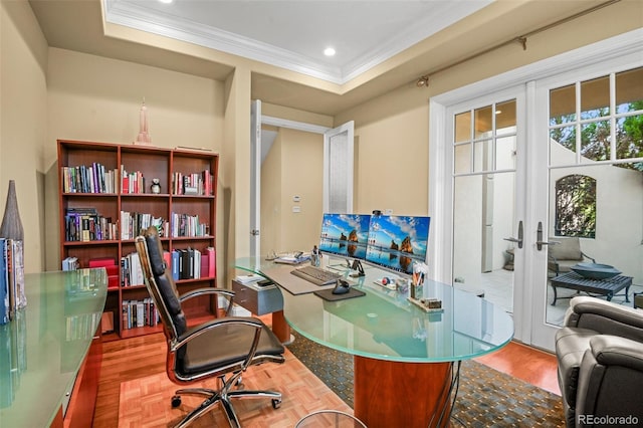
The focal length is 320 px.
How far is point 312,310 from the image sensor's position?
1415 millimetres

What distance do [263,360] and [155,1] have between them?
117 inches

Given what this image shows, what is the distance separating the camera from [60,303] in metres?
1.48

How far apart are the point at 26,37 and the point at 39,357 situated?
2.43m

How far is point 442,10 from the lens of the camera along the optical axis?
267cm

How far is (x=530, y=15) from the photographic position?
2.32m

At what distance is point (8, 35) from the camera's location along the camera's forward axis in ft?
6.28

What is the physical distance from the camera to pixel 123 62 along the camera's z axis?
3.17m

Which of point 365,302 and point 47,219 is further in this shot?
point 47,219

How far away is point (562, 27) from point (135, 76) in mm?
3821

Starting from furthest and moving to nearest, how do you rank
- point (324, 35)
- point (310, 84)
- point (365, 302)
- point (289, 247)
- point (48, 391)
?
point (289, 247) > point (310, 84) > point (324, 35) > point (365, 302) > point (48, 391)

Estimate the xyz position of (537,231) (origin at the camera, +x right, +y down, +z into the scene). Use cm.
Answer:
(179, 15, 263)

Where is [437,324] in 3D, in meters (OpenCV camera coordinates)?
(0.46, 0.44, 1.27)

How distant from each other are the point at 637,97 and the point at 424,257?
204cm

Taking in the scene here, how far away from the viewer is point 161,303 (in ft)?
4.73

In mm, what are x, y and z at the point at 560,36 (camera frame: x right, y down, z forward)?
(1819, -1352, 2410)

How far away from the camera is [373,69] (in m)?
3.53

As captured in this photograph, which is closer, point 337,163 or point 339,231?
point 339,231

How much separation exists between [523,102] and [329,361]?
2.68 meters

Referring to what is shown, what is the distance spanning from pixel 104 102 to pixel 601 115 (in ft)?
14.0

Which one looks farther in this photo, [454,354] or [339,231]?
[339,231]

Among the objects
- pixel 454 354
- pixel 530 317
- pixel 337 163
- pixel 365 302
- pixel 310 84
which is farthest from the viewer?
pixel 337 163

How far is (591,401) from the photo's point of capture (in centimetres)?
123
